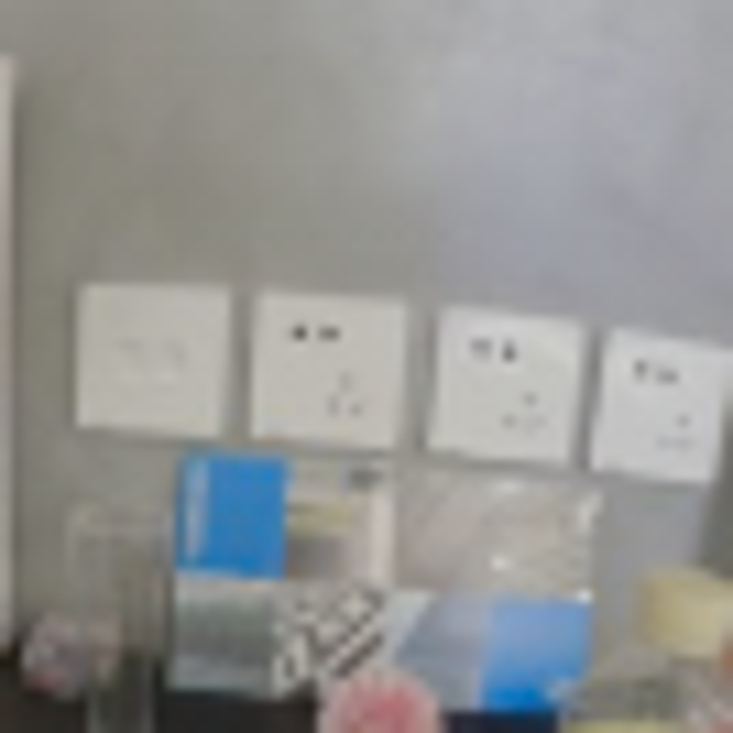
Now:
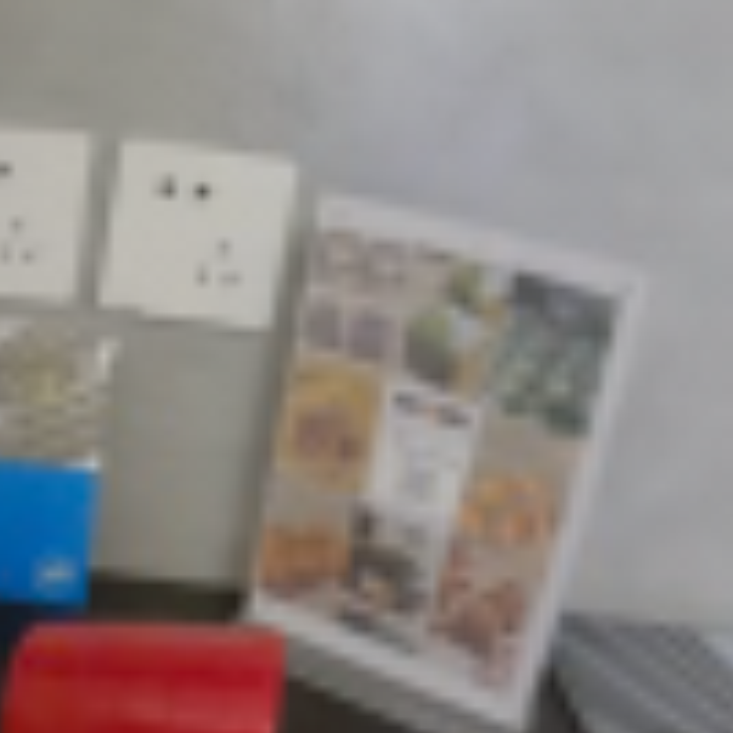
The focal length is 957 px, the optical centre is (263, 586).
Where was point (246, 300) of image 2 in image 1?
[696, 461]
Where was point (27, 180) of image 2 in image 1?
[530, 360]
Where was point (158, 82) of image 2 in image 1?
[628, 278]
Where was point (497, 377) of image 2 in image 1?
out of view
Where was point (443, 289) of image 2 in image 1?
out of view
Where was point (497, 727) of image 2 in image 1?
out of view
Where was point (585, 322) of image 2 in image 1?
out of view
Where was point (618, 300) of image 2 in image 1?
out of view
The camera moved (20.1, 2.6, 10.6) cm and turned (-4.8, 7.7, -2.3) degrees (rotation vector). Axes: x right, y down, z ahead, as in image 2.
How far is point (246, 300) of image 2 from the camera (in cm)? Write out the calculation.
Match in image 1: (696, 461)
Lens distortion: too large to triangulate
Depth by eye ~ 45.6 cm
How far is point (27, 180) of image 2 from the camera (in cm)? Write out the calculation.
Match in image 1: (530, 360)
Lens distortion: too large to triangulate
Depth by eye ~ 42.2 cm
